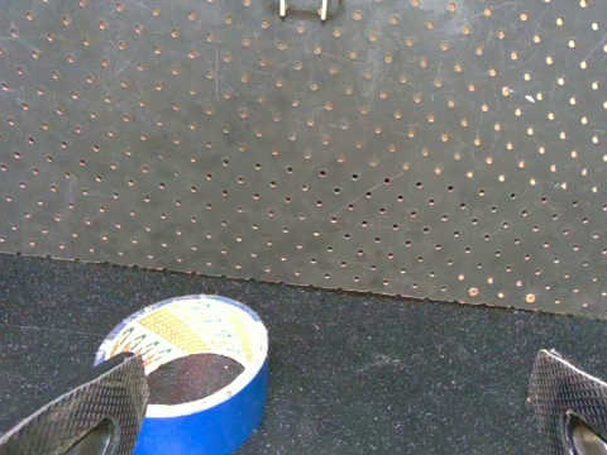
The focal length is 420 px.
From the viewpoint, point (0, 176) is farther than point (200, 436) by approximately 16 centimeters.
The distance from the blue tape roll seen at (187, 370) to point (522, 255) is 28 centimeters.
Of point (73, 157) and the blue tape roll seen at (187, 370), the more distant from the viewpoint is point (73, 157).
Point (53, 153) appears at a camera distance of 35 centimeters.
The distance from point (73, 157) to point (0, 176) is 7 centimeters.
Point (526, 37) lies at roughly 29 centimeters from the camera.
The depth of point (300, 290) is 37 centimeters.
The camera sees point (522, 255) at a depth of 34 centimeters.
